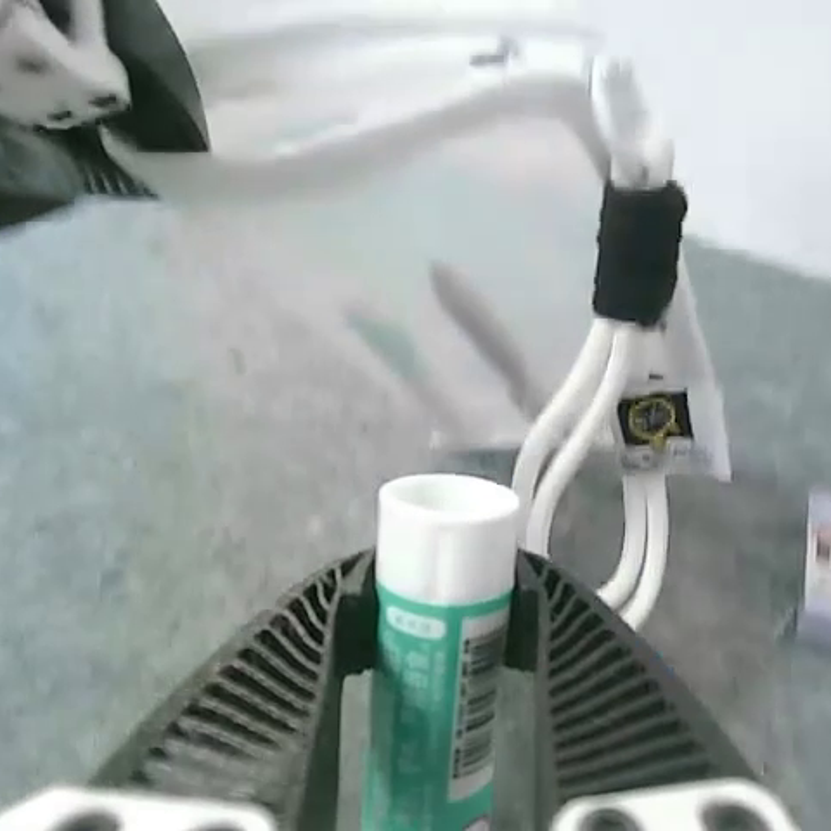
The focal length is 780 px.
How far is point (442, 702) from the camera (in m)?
0.114
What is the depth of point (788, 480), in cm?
30.5
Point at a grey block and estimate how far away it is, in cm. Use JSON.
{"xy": [826, 561], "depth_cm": 26.8}
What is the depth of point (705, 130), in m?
0.462
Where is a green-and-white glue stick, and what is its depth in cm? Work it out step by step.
Pixel: (435, 641)
Edge pixels: (378, 650), (503, 657)
Span in pixels = sqrt((503 - 378)^2 + (657 - 650)^2) = 125 px
True span: about 1.9 cm
Depth = focal length * true span / span in pixels = 780 * 1.9 / 125 = 11.9 cm
